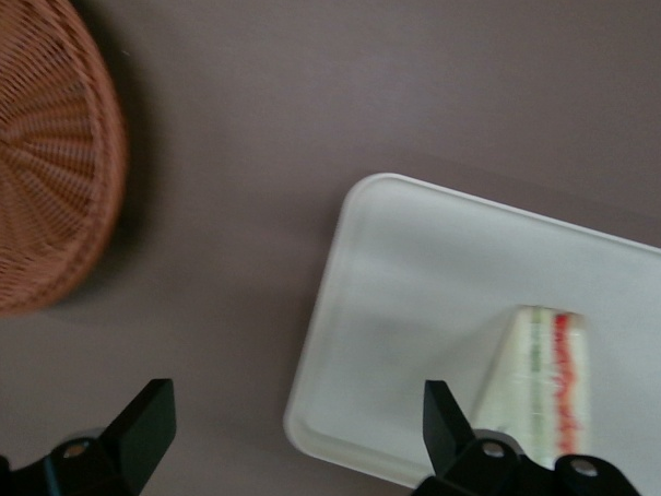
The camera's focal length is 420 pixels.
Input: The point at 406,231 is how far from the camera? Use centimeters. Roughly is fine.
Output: 34 centimetres
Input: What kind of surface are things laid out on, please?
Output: A plain, smooth greyish-brown surface.
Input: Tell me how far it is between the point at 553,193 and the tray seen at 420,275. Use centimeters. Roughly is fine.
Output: 12 centimetres
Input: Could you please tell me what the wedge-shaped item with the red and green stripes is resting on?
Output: It is resting on a white tray with rounded corners.
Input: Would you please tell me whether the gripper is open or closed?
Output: The gripper is open.
